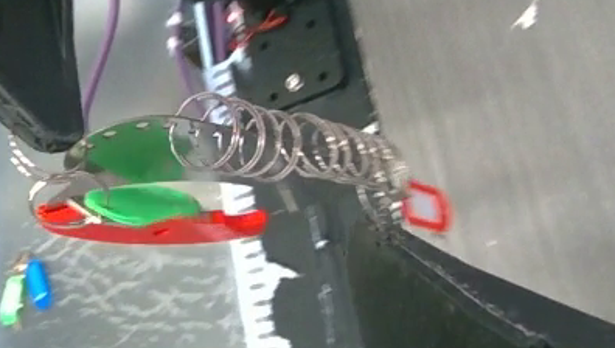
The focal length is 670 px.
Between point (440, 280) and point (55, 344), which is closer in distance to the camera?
point (440, 280)

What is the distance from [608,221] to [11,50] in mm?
316

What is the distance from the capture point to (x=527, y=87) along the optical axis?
407 millimetres

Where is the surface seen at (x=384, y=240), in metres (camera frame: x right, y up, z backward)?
(0.013, -0.012, -0.130)

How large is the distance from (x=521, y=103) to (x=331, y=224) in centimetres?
13.5

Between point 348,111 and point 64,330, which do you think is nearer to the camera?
point 348,111

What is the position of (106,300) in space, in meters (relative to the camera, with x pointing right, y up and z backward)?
(-0.170, -0.108, -0.552)

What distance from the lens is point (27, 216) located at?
2.041 feet

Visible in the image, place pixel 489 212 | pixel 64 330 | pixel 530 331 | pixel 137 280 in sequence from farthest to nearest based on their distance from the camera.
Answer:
pixel 64 330
pixel 137 280
pixel 489 212
pixel 530 331

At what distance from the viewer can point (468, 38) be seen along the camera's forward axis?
0.427 m

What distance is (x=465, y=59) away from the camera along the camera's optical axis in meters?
0.426

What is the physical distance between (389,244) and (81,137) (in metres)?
0.094

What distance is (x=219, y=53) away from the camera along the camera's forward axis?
52.2cm

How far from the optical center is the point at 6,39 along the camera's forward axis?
168 millimetres

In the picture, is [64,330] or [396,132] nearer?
[396,132]

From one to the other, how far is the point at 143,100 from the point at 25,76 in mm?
398

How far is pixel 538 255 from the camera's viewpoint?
0.394 meters

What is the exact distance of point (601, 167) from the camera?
1.260 ft

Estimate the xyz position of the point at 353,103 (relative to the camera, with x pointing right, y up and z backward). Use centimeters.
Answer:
(2.8, 4.7, -45.6)

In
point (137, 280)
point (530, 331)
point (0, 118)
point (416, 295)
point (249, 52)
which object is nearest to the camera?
point (530, 331)

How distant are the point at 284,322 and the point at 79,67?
318 mm

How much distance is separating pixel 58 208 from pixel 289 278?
0.296 m

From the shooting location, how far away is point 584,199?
1.269 ft
